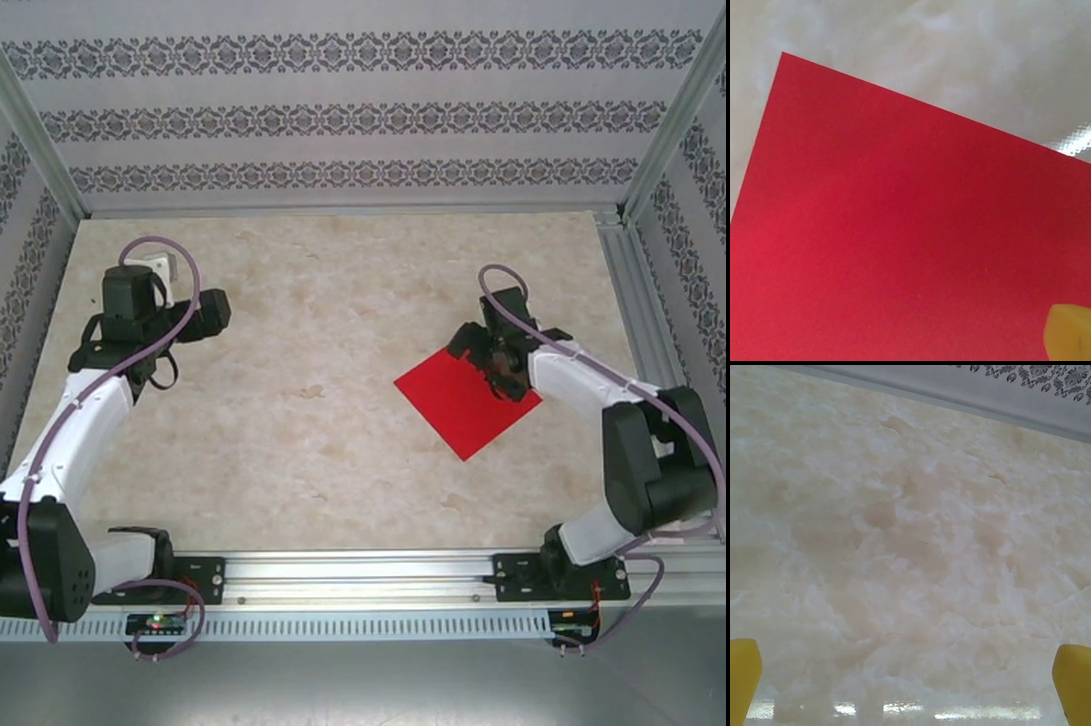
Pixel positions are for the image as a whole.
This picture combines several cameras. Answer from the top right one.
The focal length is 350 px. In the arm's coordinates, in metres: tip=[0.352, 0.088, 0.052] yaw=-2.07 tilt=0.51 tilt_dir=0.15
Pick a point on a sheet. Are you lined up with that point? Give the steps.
Sheet: pixel (927, 265)
Where the gripper would land: (911, 276)
Error right in the picture ≈ 0.006 m
Error up in the picture ≈ 0.004 m
Picture right, in the arm's axes = (cos(yaw), sin(yaw)) = (cos(-2.07), sin(-2.07)) = (-0.479, -0.878)
Picture up, in the arm's axes = (-sin(yaw), cos(yaw)) = (0.878, -0.479)
Move = error right · picture right + error up · picture up = 0.006 · (-0.479, -0.878) + 0.004 · (0.878, -0.479) = (0.001, -0.007) m
Target = tip + move = (0.352, 0.088) + (0.001, -0.007) = (0.353, 0.081) m
Length of the move = √(0.001² + (-0.007)²) = 0.007 m
Lined up (within 0.02 m)? 0.007 < 0.02, so yes
